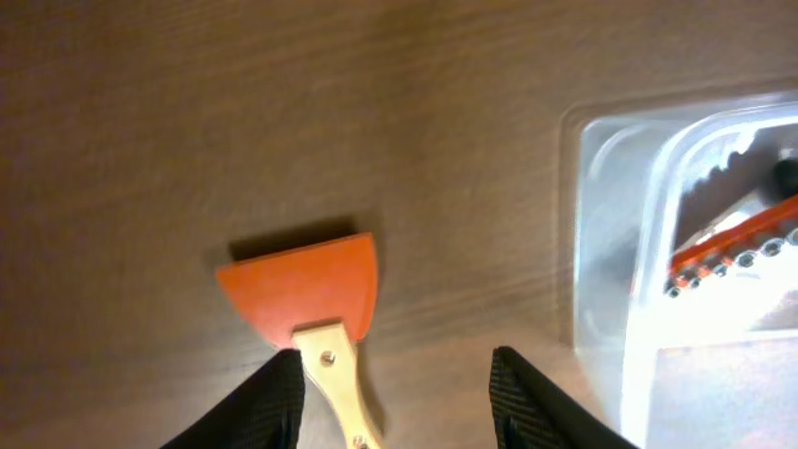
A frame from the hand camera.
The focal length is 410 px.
In the gripper's forward direction, the gap from the tips to the wooden handle at pixel <322, 343> measures thirteen centimetres.
For the fingers to line up with the wooden handle at pixel <322, 343>, the hand should shift five centimetres to the left.
